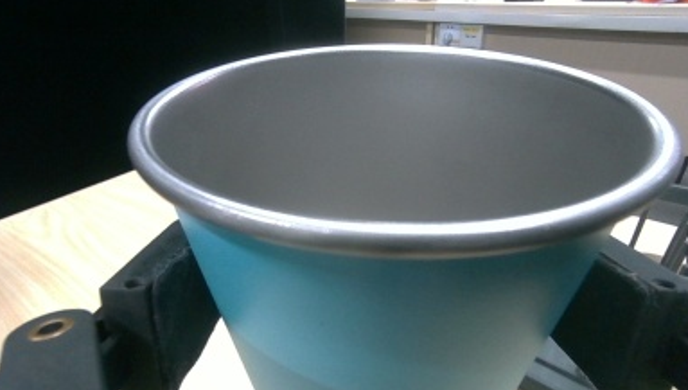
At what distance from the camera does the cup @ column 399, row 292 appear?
4.7 centimeters.

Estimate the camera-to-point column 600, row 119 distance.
7.7 centimeters.

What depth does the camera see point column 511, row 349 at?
6.1 centimeters.

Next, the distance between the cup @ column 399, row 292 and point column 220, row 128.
6.4 centimeters.

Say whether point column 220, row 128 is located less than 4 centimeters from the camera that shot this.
No.

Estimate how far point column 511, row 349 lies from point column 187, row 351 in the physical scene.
5.9 centimeters.

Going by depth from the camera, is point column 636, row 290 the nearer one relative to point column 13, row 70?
Yes.

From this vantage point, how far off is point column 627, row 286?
6.8 centimeters.

